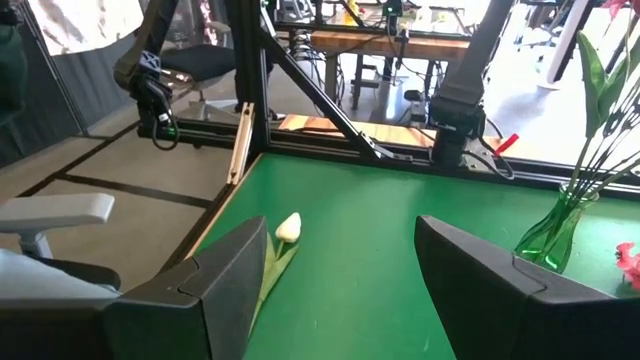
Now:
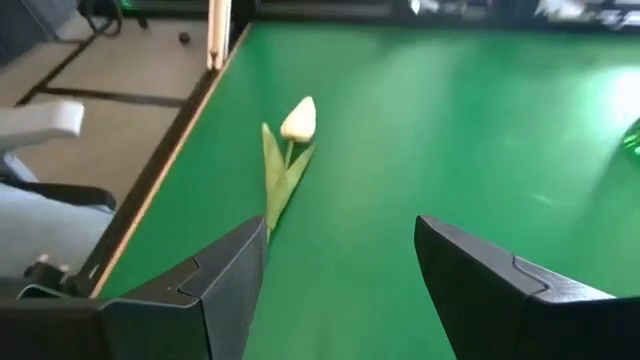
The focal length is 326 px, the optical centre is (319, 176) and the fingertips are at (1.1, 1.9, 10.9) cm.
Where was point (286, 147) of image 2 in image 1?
[278, 245]
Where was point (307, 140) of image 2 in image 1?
[293, 241]
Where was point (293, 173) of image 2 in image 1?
[281, 263]
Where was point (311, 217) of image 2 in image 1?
[291, 296]
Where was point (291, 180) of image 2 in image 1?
[279, 268]
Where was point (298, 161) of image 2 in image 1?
[285, 255]
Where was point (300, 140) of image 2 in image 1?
[288, 241]
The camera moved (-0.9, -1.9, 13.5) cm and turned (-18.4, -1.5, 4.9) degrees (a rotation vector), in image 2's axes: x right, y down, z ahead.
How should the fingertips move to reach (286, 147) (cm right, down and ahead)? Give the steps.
Same point in image 1: (278, 245)
Lens distortion: small
Corrected for the turn = (278, 245) rotated by (18.4, 1.5, -4.9) degrees = (289, 142)
Shift in y = 142 − 147 = -5 px, too small to triangulate
Estimated depth ≈ 30.8 cm
Right of the camera = (x − centre x) × depth / focal length = (286 − 319) × 30.8 / 326 = -3.1 cm
Down from the camera = (y − centre y) × depth / focal length = (147 − 176) × 30.8 / 326 = -2.7 cm
From the fingertips = (right, down, depth) − fingertips = (-3.1, -2.7, 30.8) − (1.1, 1.9, 10.9) = (-4.2, -4.6, 19.9) cm
Is that point where the fingertips would close? no
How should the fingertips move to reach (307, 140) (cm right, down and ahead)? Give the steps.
Same point in image 1: (293, 241)
Lens distortion: small
Corrected for the turn = (293, 241) rotated by (18.4, 1.5, -4.9) degrees = (303, 137)
Shift in x = 303 − 307 = -4 px, too small to triangulate
Estimated depth ≈ 31.0 cm
Right of the camera = (x − centre x) × depth / focal length = (307 − 319) × 31.0 / 326 = -1.1 cm
Down from the camera = (y − centre y) × depth / focal length = (140 − 176) × 31.0 / 326 = -3.4 cm
From the fingertips = (right, down, depth) − fingertips = (-1.1, -3.4, 31.0) − (1.1, 1.9, 10.9) = (-2.2, -5.3, 20.1) cm
Is that point where the fingertips would close? no
